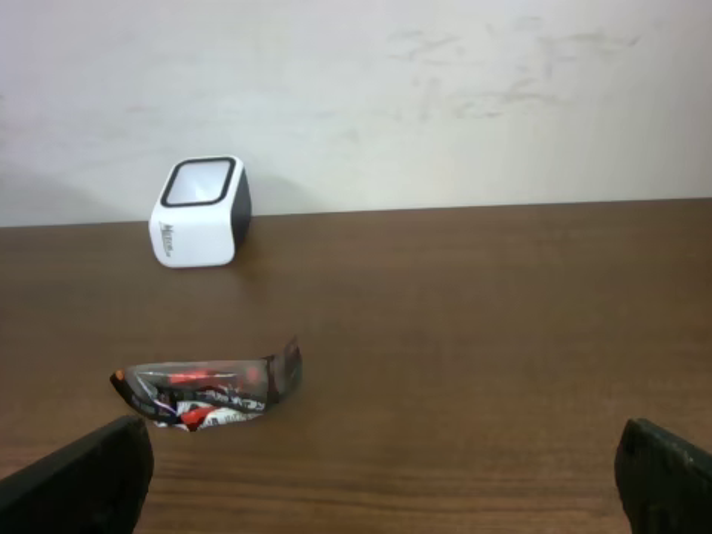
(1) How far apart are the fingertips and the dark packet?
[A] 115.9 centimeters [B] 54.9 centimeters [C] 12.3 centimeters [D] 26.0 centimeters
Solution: [D]
